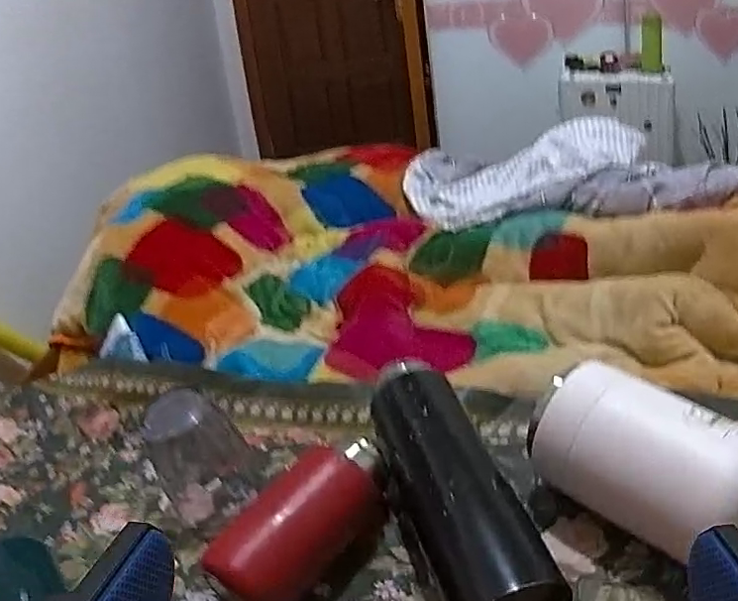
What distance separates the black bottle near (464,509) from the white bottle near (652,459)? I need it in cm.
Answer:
10.2 cm
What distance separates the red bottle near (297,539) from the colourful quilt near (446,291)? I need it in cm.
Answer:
52.0 cm
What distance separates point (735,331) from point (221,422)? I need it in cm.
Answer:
53.3 cm
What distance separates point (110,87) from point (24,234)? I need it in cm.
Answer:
67.8 cm
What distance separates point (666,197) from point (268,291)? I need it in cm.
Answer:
56.1 cm
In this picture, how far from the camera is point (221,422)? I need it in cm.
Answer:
39.3 cm
